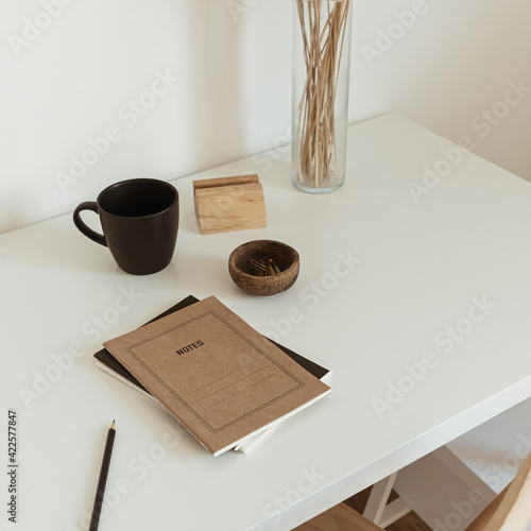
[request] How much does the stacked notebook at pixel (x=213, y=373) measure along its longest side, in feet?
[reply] 0.7 ft
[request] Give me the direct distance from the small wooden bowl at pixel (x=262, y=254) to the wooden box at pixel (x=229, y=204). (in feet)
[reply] 0.3 ft
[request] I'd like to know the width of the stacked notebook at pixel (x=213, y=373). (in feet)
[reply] 0.4 ft
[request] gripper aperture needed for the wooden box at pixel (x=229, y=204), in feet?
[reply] 0.3 ft
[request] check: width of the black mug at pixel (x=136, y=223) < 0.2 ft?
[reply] no
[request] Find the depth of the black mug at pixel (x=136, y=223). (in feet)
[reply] 3.9 ft
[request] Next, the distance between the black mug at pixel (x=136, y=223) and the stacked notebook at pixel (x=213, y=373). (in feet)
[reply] 0.7 ft
